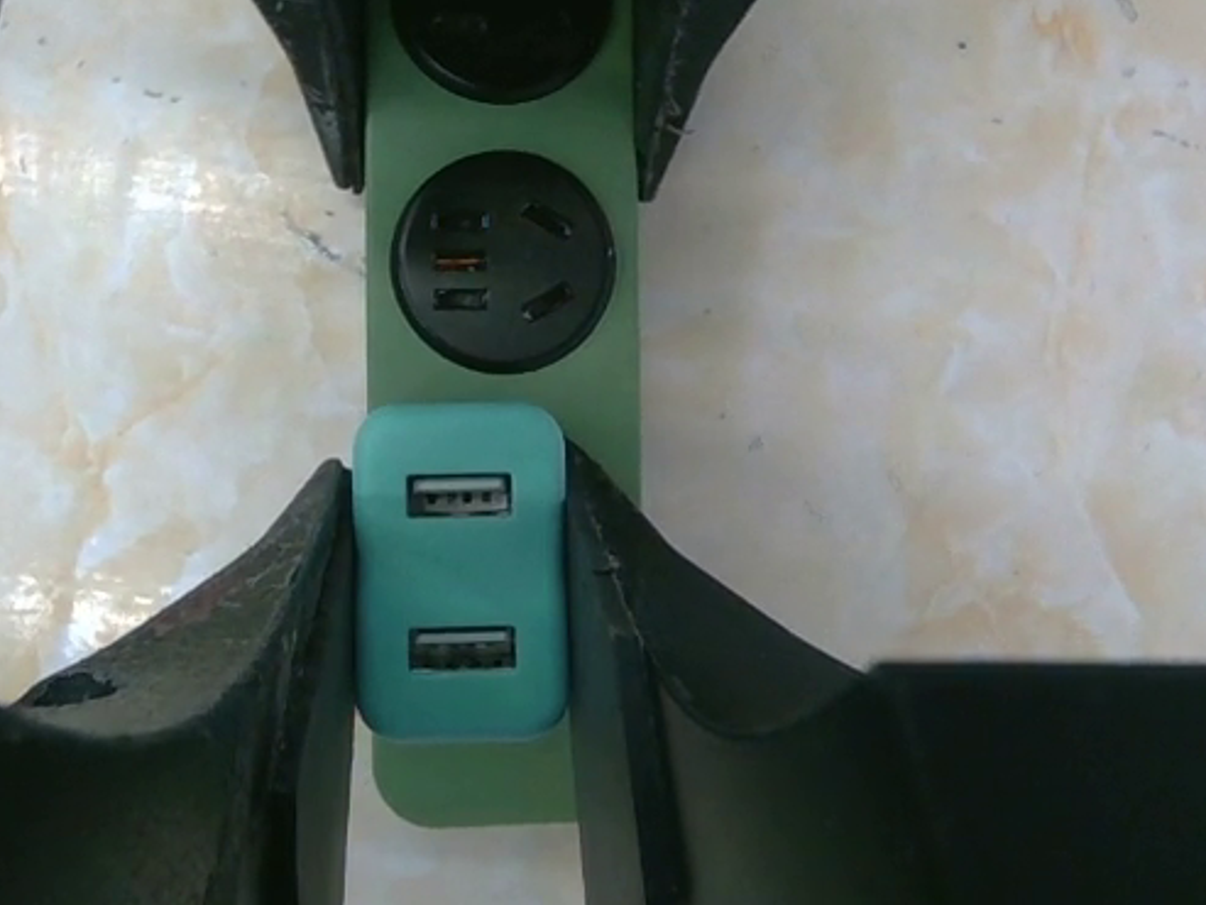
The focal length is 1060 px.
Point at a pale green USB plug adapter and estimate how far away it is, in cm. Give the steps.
Location: (456, 463)
Edges: (457, 404), (462, 741)
Apparent size = sqrt((462 - 457)^2 + (741 - 404)^2) = 337 px
Actual size ≈ 4.0 cm
Distance from the camera = focal length * actual size / apparent size = 1060 * 4.0 / 337 = 12.6 cm
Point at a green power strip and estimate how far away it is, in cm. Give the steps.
Location: (448, 781)
Edges: (369, 121), (631, 118)
Apparent size = sqrt((631 - 369)^2 + (121 - 118)^2) = 262 px
Actual size ≈ 4.4 cm
Distance from the camera = focal length * actual size / apparent size = 1060 * 4.4 / 262 = 17.8 cm
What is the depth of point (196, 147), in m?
0.20
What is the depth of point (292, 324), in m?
0.20
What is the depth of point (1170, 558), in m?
0.21
